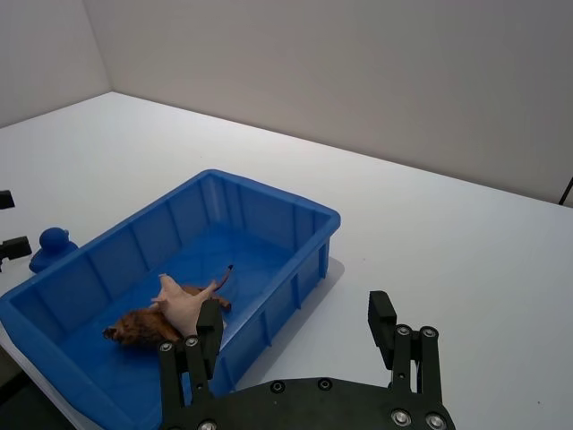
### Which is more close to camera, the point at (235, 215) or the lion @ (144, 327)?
The lion @ (144, 327).

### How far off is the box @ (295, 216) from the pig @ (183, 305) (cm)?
About 14.3 cm.

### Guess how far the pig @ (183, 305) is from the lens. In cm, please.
About 28.0 cm.

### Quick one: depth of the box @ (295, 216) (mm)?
About 364 mm.

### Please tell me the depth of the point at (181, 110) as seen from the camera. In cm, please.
About 74.8 cm.

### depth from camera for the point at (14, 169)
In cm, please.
About 58.4 cm.

